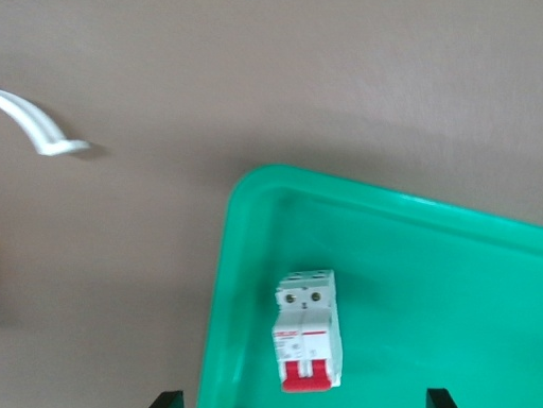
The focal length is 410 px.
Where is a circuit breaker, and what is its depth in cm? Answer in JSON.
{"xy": [307, 330], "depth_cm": 25.8}
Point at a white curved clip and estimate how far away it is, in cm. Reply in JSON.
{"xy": [33, 128], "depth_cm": 28.4}
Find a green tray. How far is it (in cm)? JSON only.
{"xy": [436, 214], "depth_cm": 27.2}
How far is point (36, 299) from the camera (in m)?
0.346
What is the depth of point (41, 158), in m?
0.311
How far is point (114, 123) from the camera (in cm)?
29.9
